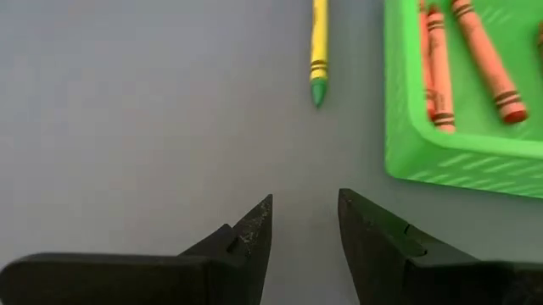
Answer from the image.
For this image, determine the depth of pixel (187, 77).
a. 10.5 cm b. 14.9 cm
b
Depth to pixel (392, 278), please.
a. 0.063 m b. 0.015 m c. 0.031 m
a
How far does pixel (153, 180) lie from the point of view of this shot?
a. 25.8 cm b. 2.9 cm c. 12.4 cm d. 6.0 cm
c
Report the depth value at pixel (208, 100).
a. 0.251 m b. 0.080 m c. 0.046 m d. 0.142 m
d
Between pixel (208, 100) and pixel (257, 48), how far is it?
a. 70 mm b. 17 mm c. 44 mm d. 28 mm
c
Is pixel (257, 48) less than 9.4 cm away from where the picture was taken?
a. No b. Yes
a
